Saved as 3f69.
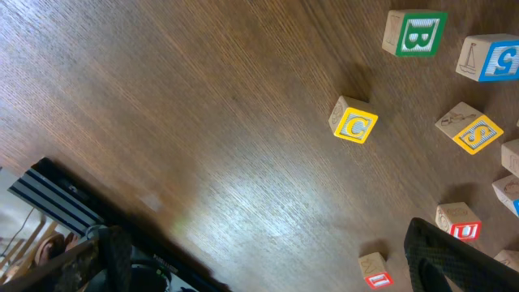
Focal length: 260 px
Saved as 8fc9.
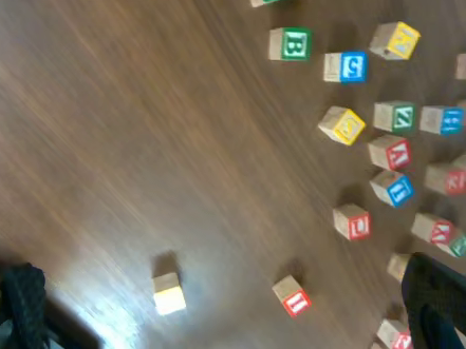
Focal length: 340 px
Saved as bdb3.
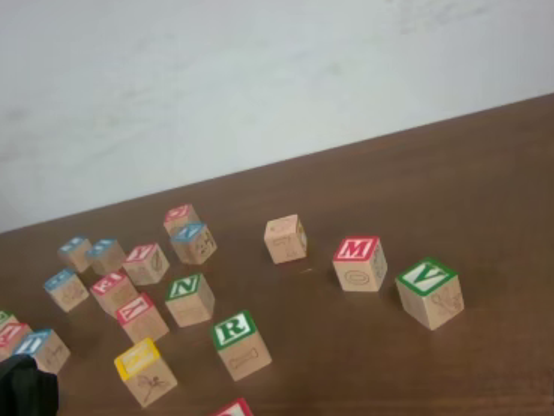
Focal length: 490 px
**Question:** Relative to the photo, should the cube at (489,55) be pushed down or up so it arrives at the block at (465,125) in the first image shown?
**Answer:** down

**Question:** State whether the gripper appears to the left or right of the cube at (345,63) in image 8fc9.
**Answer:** left

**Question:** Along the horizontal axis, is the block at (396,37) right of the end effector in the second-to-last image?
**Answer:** yes

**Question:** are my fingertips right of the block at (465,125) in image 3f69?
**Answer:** no

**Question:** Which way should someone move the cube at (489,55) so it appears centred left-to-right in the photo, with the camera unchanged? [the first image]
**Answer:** left

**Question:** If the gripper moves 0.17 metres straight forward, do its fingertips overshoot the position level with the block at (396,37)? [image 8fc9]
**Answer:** no

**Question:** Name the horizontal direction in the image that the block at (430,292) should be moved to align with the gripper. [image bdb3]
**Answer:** left

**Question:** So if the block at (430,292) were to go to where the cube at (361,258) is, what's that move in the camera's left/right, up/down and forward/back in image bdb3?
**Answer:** left: 0.035 metres, then up: 0.015 metres, then forward: 0.055 metres

